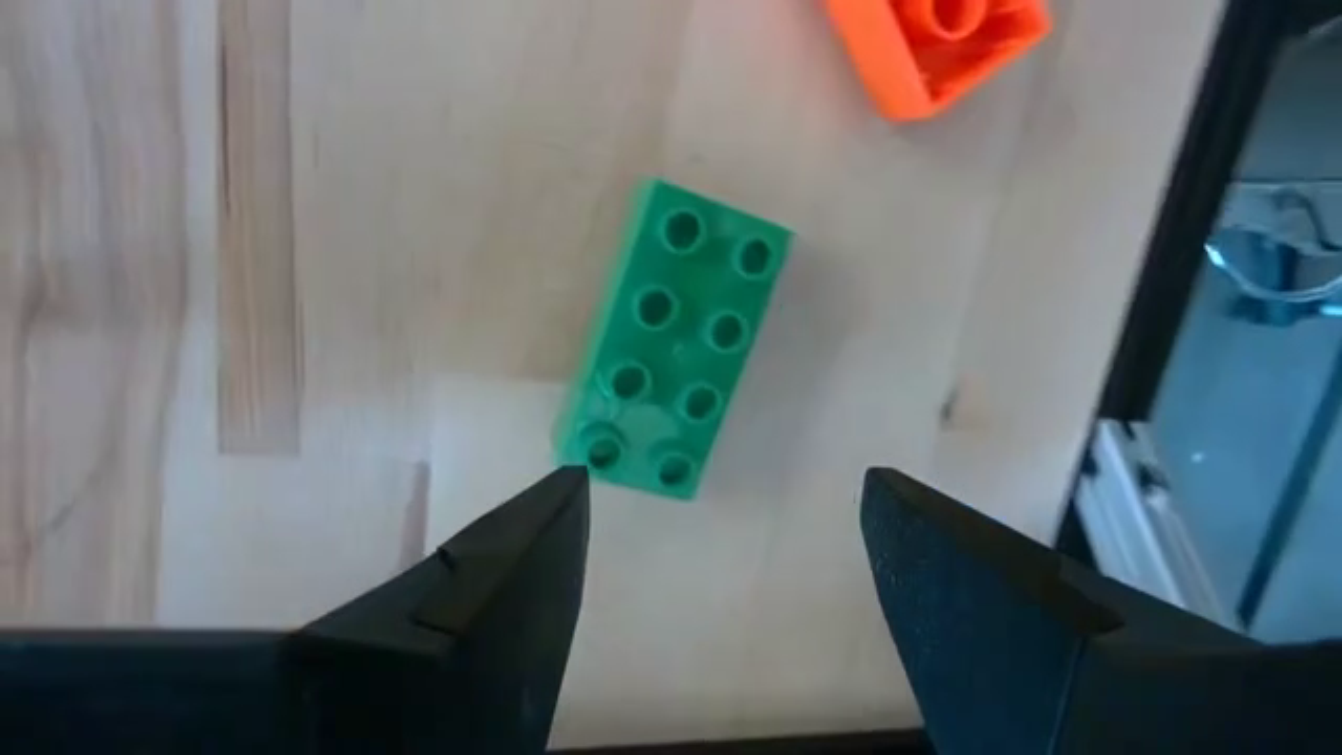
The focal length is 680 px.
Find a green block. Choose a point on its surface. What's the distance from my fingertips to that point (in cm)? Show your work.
Where the fingertips would meet: pixel (738, 503), depth ~ 11.0 cm
Green block: pixel (705, 252), depth ~ 13.6 cm
Forward = object depth - fingertip depth = 13.6 - 11.0 = 2.6 cm
Right of the fingertips ~ -0.4 cm
Down from the fingertips ~ -4.5 cm
Distance = sqrt(forward**2 + right**2 + down**2) = sqrt(2.6**2 + (-0.4)**2 + (-4.5)**2) = 5.2 cm
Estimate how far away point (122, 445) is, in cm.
13.4
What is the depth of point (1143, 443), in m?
0.19
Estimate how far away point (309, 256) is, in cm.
13.4
